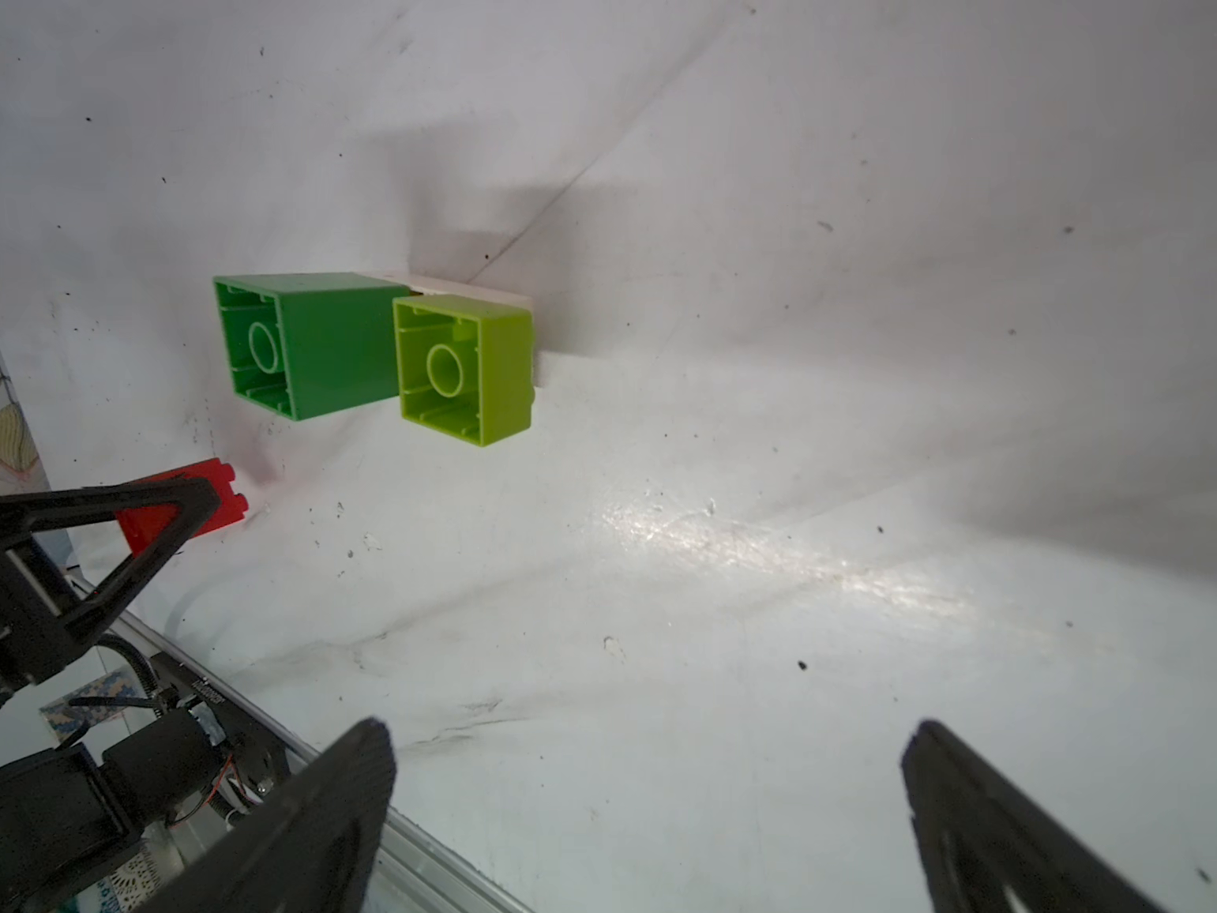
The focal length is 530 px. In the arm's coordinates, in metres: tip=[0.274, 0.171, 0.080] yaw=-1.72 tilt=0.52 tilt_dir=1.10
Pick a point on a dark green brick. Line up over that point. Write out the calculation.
Dark green brick: at (316, 346)
Where the gripper would land: (766, 577)
Error right in the picture ≈ -0.109 m
Error up in the picture ≈ 0.060 m
Picture right, in the arm's axes = (cos(yaw), sin(yaw)) = (cos(-1.72), sin(-1.72)) = (-0.149, -0.989)
Picture up, in the arm's axes = (-sin(yaw), cos(yaw)) = (0.989, -0.149)
Move = error right * picture right + error up * picture up = -0.109 * (-0.149, -0.989) + 0.060 * (0.989, -0.149) = (0.076, 0.099) m
New position = tip + move = (0.274, 0.171) + (0.076, 0.099) = (0.350, 0.270) m
Distance to move = sqrt(0.076^2 + 0.099^2) = 0.125 m
Lined up before moving (within 0.02 m)? 0.125 >= 0.02, so no
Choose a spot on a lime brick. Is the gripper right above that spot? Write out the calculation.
Lime brick: at (465, 369)
Where the gripper would land: (766, 577)
Error right in the picture ≈ -0.071 m
Error up in the picture ≈ 0.056 m
Picture right, in the arm's axes = (cos(yaw), sin(yaw)) = (cos(-1.72), sin(-1.72)) = (-0.149, -0.989)
Picture up, in the arm's axes = (-sin(yaw), cos(yaw)) = (0.989, -0.149)
Move = error right * picture right + error up * picture up = -0.071 * (-0.149, -0.989) + 0.056 * (0.989, -0.149) = (0.066, 0.062) m
New position = tip + move = (0.274, 0.171) + (0.066, 0.062) = (0.340, 0.233) m
Distance to move = sqrt(0.066^2 + 0.062^2) = 0.091 m
Lined up (within 0.02 m)? 0.091 >= 0.02, so no
